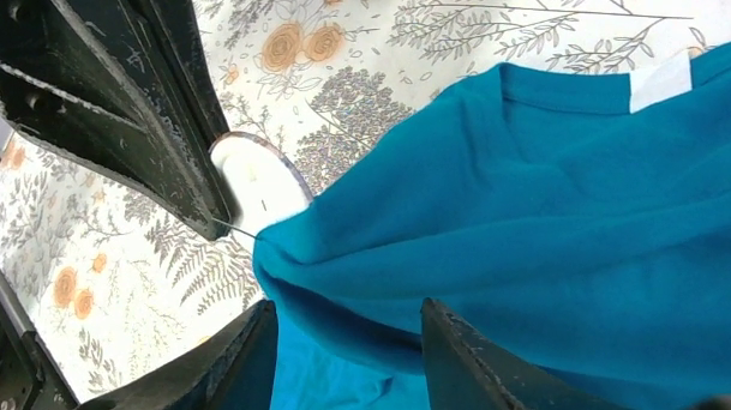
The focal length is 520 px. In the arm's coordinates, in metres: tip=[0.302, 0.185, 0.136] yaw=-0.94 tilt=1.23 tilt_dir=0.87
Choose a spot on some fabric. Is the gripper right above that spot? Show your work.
Fabric: at (665, 284)
Spot straight below the gripper: (496, 344)
Offset right in the image ≈ 0.075 m
Offset up in the image ≈ 0.018 m
Image right, in the arm's axes = (cos(yaw), sin(yaw)) = (cos(-0.94), sin(-0.94)) = (0.590, -0.808)
Image up, in the arm's axes = (-sin(yaw), cos(yaw)) = (0.808, 0.590)
Move = offset right × image right + offset up × image up = 0.075 × (0.590, -0.808) + 0.018 × (0.808, 0.590) = (0.059, -0.050) m
Target = tip + move = (0.302, 0.185) + (0.059, -0.050) = (0.361, 0.135) m
Distance to move = √(0.059² + (-0.050)²) = 0.077 m
Lined up (within 0.02 m)? 0.077 ≥ 0.02, so no
